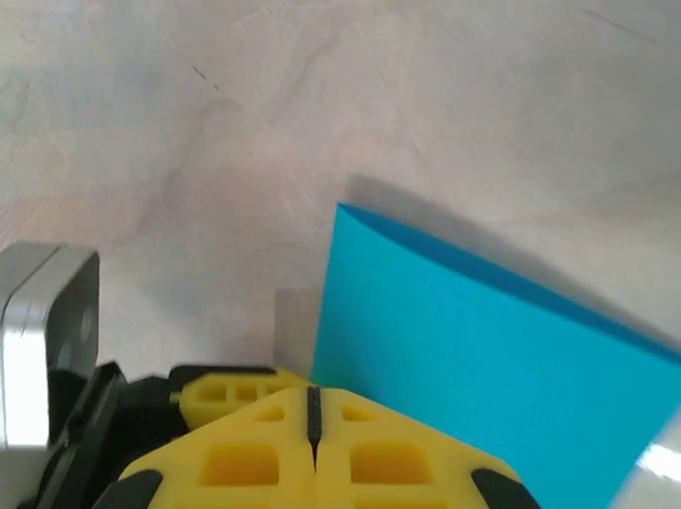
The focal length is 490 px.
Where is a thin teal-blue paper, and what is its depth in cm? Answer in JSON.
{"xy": [434, 332], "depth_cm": 13.8}
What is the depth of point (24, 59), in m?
0.311
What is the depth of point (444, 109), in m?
0.124
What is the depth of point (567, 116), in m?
0.105
